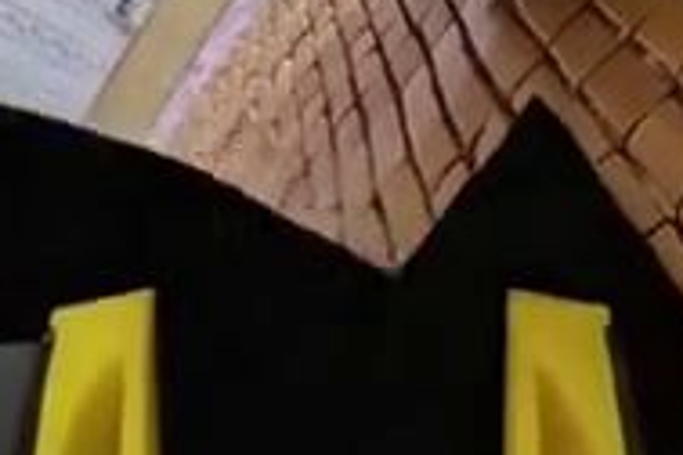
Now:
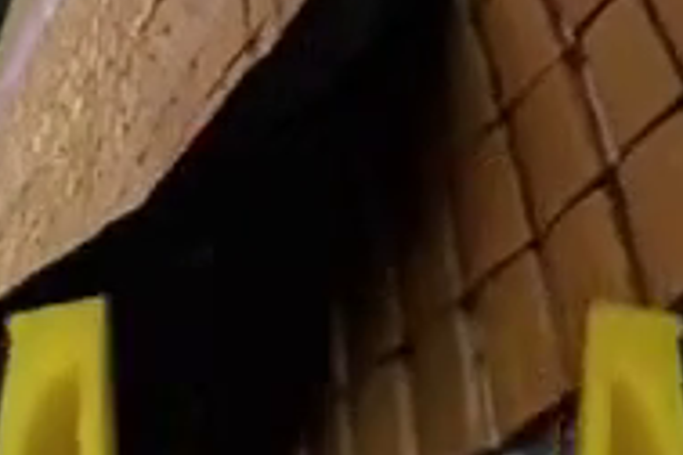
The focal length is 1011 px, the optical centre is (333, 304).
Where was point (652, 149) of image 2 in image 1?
out of view
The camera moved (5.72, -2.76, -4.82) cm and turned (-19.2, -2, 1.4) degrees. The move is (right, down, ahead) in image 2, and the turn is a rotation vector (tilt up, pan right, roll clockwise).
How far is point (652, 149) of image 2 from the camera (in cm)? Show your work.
Match in image 1: out of view, so can't triangulate
Depth by eye ≈ 20.8 cm
